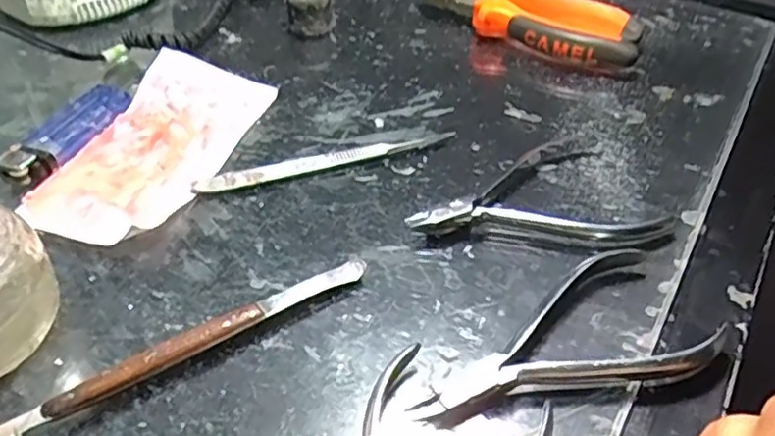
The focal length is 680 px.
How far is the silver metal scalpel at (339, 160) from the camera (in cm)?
35.0
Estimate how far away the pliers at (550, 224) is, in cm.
33.6
